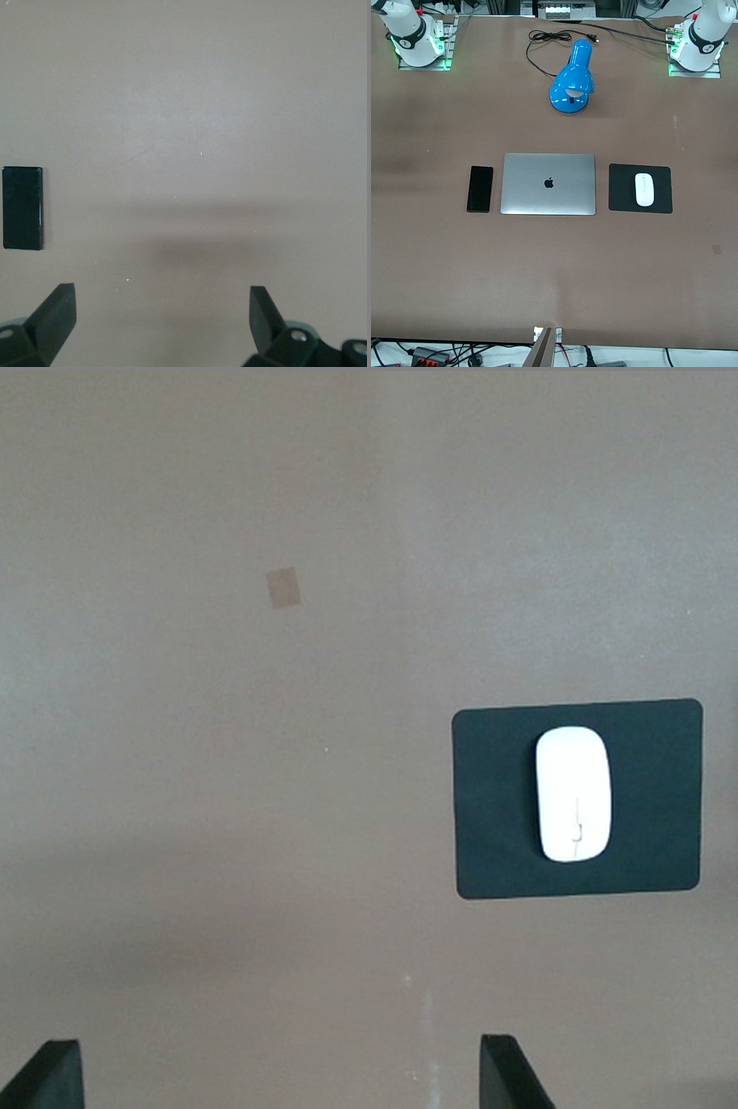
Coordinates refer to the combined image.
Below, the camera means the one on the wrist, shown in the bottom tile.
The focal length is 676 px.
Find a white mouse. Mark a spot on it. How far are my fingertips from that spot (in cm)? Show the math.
Where the fingertips would meet: pixel (284, 1049), depth ≈ 16.4 cm
White mouse: pixel (575, 795), depth ≈ 54.8 cm
Forward = object depth - fingertip depth = 54.8 - 16.4 = 38.4 cm
Right of the fingertips ≈ 21.3 cm
Down from the fingertips ≈ -6.2 cm
Distance = √(forward² + right² + down²) = √(38.4² + 21.3² + (-6.2)²) = 44.3 cm
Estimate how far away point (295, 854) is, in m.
0.578
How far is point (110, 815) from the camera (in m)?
0.579
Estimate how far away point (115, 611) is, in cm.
55.7
